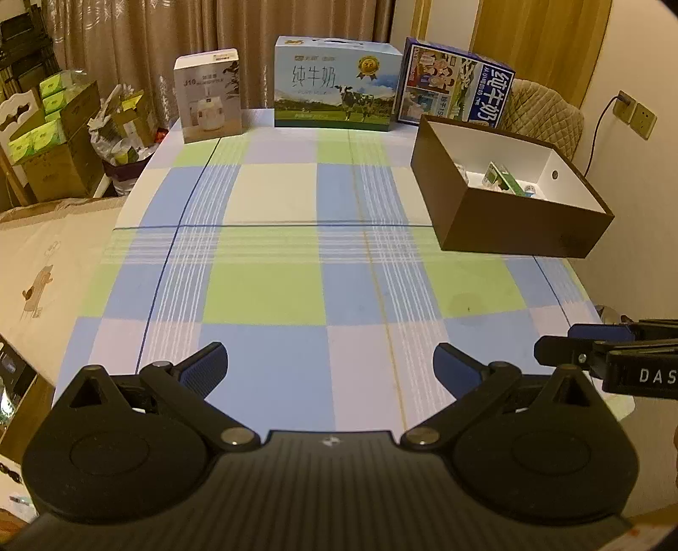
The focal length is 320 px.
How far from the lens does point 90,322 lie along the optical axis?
0.32 metres

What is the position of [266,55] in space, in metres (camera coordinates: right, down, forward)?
(-0.318, -1.048, 1.277)

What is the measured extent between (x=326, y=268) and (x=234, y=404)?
211mm

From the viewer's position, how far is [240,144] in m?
0.62

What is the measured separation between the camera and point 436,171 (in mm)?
475

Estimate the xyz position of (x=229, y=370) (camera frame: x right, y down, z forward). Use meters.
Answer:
(-0.109, 0.109, 0.313)

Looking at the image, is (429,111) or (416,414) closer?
(416,414)

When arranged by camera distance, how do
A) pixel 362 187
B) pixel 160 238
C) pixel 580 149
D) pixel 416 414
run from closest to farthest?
1. pixel 416 414
2. pixel 160 238
3. pixel 362 187
4. pixel 580 149

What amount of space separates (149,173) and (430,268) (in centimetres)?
54.3

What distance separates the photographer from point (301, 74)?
22.92 inches

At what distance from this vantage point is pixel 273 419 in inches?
11.16

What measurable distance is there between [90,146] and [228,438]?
4.490ft

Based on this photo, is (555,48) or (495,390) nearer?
(495,390)

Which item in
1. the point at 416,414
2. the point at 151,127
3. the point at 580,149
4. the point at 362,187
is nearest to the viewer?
the point at 416,414

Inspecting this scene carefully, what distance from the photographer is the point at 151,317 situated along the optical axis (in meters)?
0.34

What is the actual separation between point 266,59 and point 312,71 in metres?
0.98

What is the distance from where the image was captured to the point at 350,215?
1.624ft

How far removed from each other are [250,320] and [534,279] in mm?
431

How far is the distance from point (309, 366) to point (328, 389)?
33mm

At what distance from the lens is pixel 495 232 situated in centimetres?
42.8

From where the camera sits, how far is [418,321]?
374 mm

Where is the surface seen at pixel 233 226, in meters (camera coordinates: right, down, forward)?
(-0.148, -0.064, 0.458)

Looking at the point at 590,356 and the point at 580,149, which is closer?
the point at 590,356
